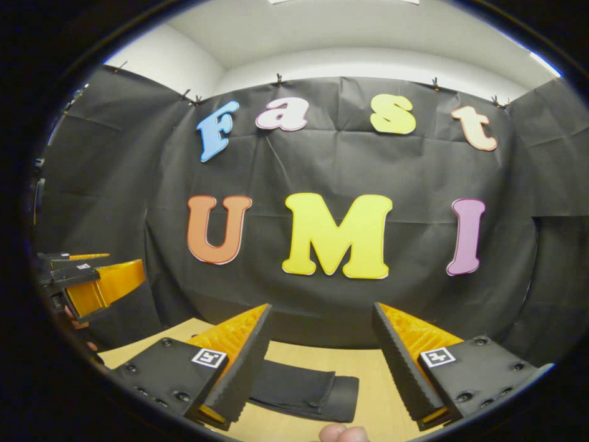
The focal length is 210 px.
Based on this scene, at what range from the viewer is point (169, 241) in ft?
2.496

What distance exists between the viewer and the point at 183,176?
82.5 cm

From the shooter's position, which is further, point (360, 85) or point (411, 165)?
point (360, 85)

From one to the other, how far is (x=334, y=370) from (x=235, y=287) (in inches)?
19.28

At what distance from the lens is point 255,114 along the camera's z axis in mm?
789

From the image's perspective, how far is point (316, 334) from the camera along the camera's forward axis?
611 mm

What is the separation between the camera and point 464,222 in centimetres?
51.2

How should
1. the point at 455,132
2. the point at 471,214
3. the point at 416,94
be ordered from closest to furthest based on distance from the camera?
1. the point at 471,214
2. the point at 455,132
3. the point at 416,94

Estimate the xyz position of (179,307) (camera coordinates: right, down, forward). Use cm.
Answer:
(-57.1, 45.4, 74.9)

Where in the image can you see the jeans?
(306, 389)

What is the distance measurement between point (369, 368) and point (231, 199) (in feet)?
2.798

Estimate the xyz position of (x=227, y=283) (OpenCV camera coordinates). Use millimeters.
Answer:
(-263, 264, 695)

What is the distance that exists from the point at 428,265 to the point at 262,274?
22.69 inches

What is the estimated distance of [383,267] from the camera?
578 millimetres

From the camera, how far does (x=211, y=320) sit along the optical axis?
2.337 ft

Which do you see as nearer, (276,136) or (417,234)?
(417,234)

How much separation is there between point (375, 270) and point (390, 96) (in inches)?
34.15

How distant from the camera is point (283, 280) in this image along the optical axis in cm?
65.0
